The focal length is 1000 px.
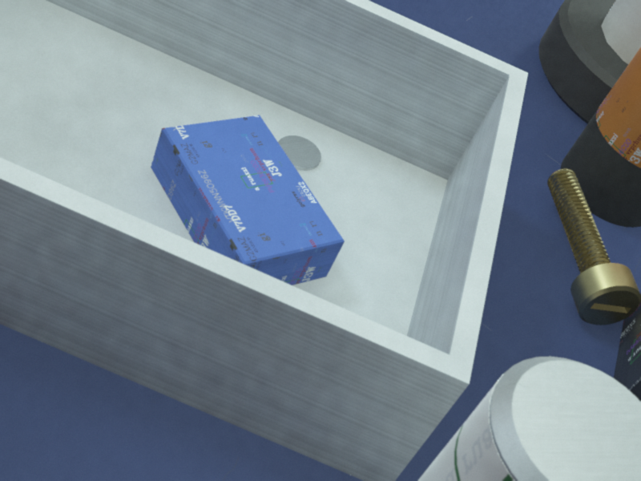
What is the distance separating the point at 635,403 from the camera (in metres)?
0.27

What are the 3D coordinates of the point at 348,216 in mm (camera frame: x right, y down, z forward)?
(14, -11, 481)

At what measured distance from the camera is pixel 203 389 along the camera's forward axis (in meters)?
0.38

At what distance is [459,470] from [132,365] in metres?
0.15

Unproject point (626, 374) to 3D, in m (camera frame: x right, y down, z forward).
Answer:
(0.139, 0.061, 0.455)

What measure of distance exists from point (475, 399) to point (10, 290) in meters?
0.20

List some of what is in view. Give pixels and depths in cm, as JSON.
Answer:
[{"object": "bolt", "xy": [598, 277], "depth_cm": 47.5}, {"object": "box", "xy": [246, 198], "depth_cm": 42.8}, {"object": "coin", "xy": [300, 152], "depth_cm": 49.7}]

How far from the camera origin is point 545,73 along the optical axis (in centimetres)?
62.6

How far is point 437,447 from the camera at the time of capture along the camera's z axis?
41.0cm

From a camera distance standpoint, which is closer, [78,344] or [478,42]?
[78,344]

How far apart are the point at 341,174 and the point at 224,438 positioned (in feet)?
0.55

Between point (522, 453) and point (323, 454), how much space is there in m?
0.15

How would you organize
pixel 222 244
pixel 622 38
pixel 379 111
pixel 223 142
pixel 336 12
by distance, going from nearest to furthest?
1. pixel 222 244
2. pixel 223 142
3. pixel 336 12
4. pixel 379 111
5. pixel 622 38

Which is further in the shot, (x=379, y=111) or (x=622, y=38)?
(x=622, y=38)

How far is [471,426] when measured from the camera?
26.8 cm

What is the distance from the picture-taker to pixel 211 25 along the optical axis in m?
0.50

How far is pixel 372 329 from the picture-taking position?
1.111 ft

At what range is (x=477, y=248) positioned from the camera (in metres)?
0.38
